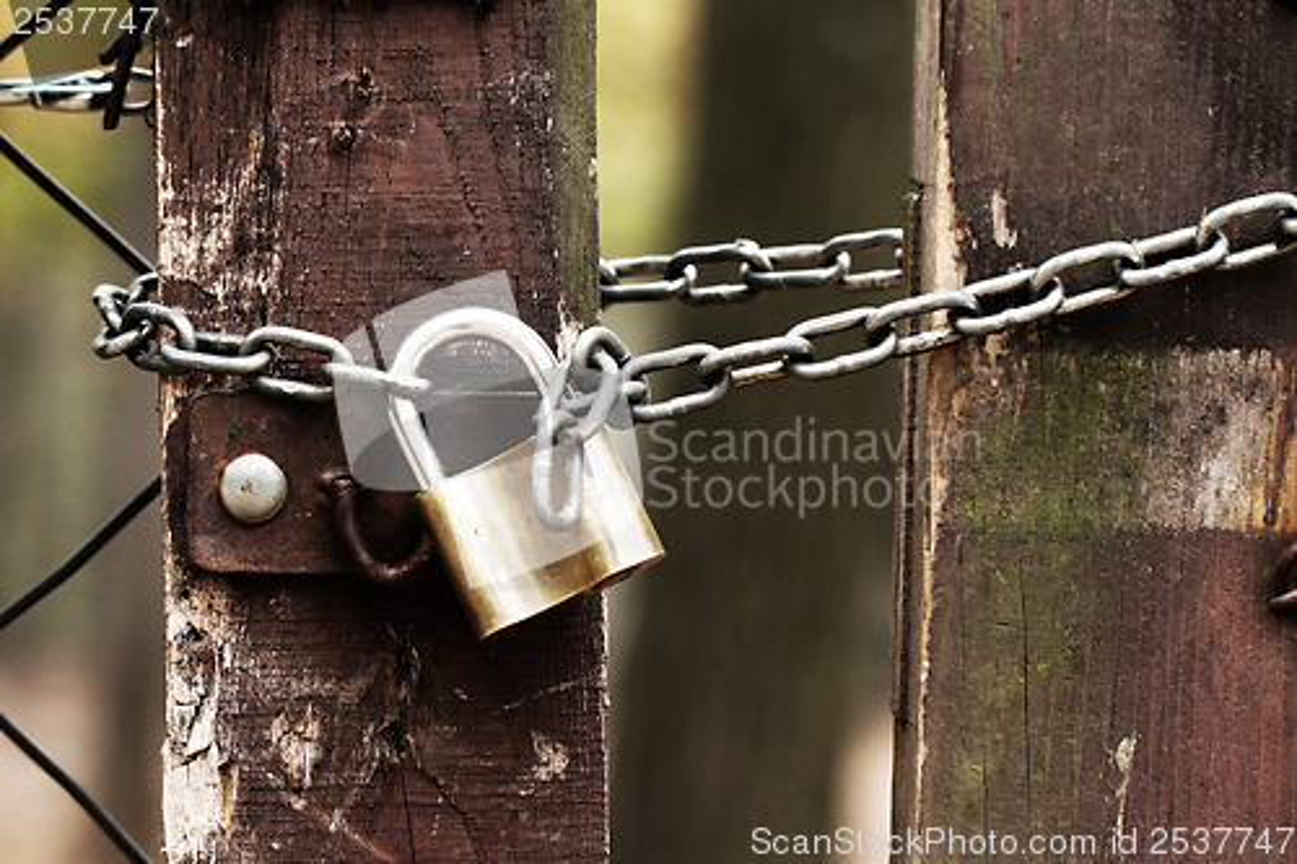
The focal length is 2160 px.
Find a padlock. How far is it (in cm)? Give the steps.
Position in the image: (504, 502)
Edges: (424, 323), (569, 598)
Size in pixels = sqrt((569 - 424)**2 + (598 - 323)**2) = 311 px
Real size ~ 7.6 cm
Distance from the camera = focal length * real size / size in pixels = 2160 * 7.6 / 311 = 52.8 cm
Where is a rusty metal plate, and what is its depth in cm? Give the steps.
Position in the image: (302, 504)
Edges: (175, 437), (400, 556)
Size in pixels = sqrt((400 - 175)**2 + (556 - 437)**2) = 255 px
Real size ~ 6.4 cm
Distance from the camera = focal length * real size / size in pixels = 2160 * 6.4 / 255 = 54.2 cm
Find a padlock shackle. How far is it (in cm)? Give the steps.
Position in the image: (437, 338)
Edges: (398, 439), (509, 315)
Size in pixels = sqrt((509 - 398)**2 + (439 - 315)**2) = 166 px
Real size ~ 4.2 cm
Distance from the camera = focal length * real size / size in pixels = 2160 * 4.2 / 166 = 54.7 cm
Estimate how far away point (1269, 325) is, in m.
0.571
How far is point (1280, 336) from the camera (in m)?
0.571
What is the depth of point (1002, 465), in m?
0.573
